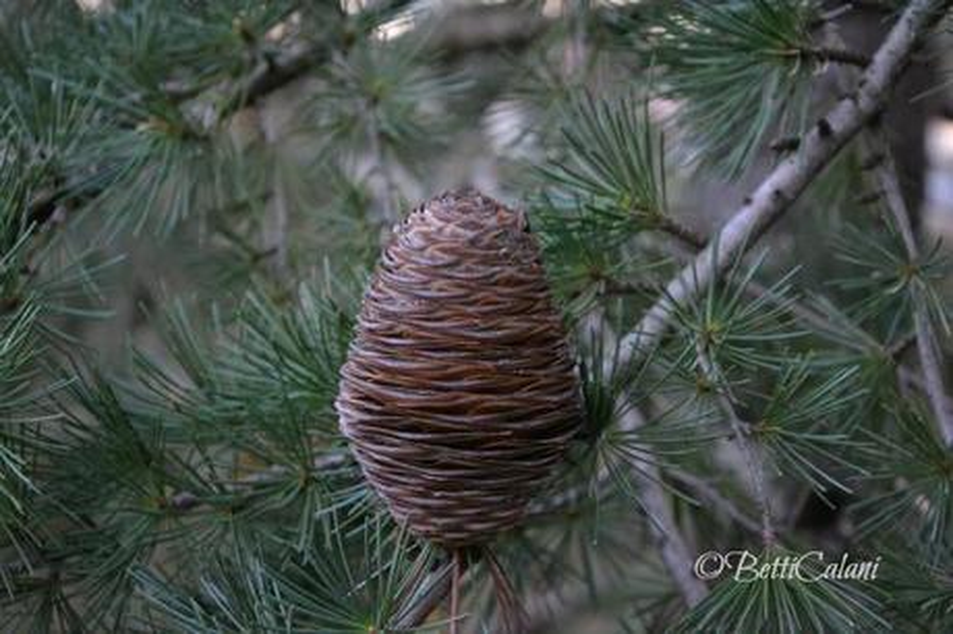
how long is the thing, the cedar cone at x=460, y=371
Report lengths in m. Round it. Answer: 0.09m
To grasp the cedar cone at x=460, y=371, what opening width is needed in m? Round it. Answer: 0.06m
